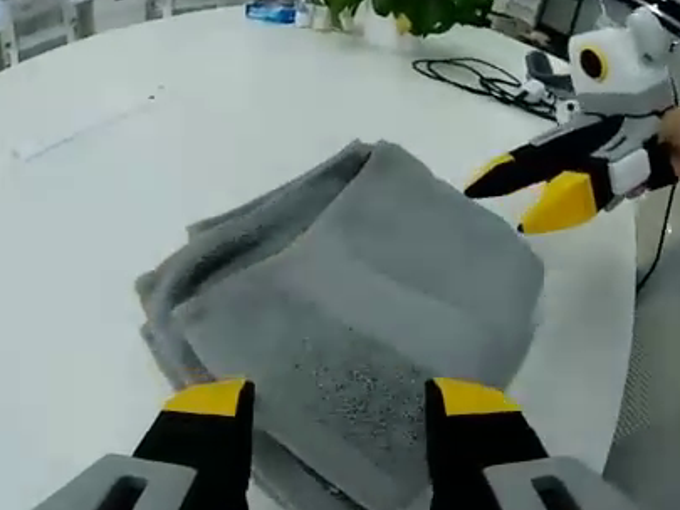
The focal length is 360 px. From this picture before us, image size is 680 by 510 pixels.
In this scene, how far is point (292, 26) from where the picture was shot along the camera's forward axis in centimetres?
73.6

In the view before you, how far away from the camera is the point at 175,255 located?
17.0 centimetres

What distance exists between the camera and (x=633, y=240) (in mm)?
327

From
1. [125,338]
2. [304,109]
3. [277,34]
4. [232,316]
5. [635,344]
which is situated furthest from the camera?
[277,34]

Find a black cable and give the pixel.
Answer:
[479,78]

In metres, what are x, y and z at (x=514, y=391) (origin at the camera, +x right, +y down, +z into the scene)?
(0.107, 0.088, 0.192)

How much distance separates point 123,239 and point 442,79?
1.899ft

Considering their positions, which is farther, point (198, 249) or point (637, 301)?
point (637, 301)

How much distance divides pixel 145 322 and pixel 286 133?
0.811 feet

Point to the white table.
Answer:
(34, 250)

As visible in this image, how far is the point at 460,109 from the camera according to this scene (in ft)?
1.592

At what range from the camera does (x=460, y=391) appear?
102mm

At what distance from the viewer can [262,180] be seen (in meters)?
0.297

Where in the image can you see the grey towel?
(345, 317)

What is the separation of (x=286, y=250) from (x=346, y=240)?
0.034 metres

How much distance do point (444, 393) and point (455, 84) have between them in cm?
60.5

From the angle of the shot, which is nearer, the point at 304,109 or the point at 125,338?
the point at 125,338

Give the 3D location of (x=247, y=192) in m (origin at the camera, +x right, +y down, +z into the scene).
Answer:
(-0.077, -0.051, 0.284)

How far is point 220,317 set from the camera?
0.510 feet

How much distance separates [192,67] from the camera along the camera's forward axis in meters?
0.473
